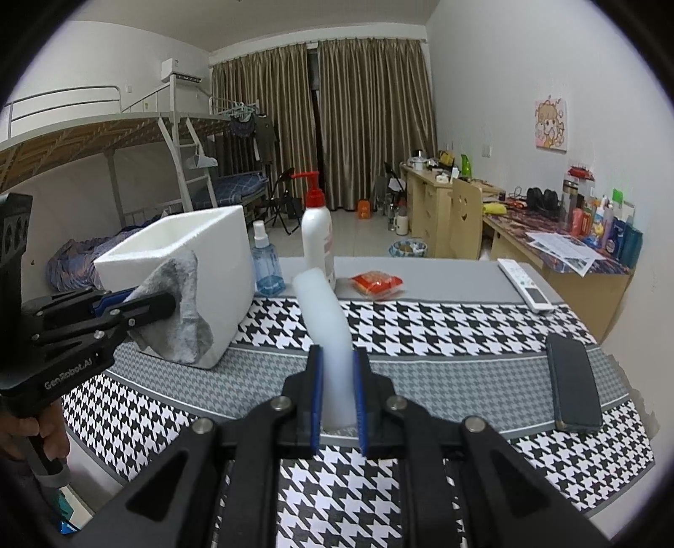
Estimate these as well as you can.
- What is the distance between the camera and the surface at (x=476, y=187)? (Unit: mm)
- 847 mm
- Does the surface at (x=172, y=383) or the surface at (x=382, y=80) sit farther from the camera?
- the surface at (x=382, y=80)
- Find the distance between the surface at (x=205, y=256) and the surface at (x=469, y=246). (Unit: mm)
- 1067 mm
